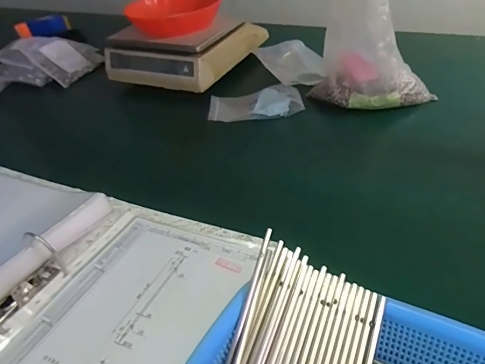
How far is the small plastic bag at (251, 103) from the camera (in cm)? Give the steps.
Endpoints: (208, 111), (301, 97)
True size ≈ 18.8 cm
Apparent size = √((301 - 208)² + (111 - 97)²) = 94 px
Focal length ≈ 390 px
Depth = focal length · true size / apparent size = 390 · 18.8 / 94 = 78.0 cm
